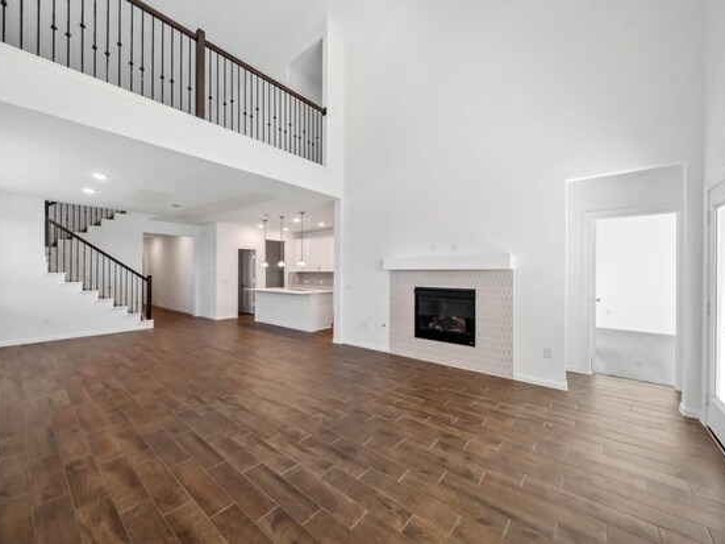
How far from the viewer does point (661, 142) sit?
3237mm

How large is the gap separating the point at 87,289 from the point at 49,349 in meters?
2.14

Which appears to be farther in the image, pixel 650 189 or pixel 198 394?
pixel 650 189

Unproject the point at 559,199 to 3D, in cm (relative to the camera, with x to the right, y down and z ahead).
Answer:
(221, -82, 371)

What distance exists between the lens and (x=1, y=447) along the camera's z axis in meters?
2.15

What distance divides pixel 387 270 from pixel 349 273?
81 centimetres

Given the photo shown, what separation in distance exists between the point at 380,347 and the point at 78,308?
590 centimetres

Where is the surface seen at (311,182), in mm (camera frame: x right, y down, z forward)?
(-858, -1448, 5037)

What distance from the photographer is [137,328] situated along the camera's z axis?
21.5 ft

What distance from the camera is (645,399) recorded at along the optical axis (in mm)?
3497

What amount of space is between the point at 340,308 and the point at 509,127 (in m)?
3.76

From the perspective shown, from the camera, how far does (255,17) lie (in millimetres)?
5644

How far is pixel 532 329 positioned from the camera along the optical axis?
390cm

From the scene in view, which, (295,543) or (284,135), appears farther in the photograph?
(284,135)

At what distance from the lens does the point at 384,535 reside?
1.54 m

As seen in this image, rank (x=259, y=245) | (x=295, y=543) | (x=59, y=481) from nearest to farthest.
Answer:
(x=295, y=543), (x=59, y=481), (x=259, y=245)

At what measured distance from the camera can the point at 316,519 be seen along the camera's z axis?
1.62 meters

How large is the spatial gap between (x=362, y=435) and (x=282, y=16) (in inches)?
272

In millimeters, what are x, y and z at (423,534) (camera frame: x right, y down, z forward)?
(289, 1289, 1565)

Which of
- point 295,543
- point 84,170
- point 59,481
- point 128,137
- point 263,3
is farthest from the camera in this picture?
point 263,3

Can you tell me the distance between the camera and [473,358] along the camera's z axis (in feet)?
14.2

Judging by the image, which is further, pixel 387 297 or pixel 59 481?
pixel 387 297

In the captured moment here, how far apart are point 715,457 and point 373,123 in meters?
5.39
